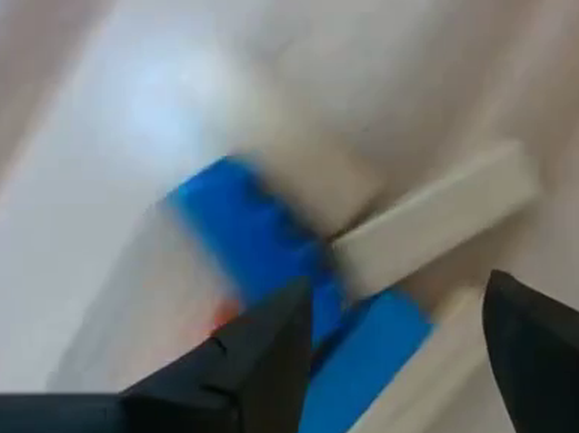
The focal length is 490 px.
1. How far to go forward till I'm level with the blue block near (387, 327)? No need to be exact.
0.06 metres
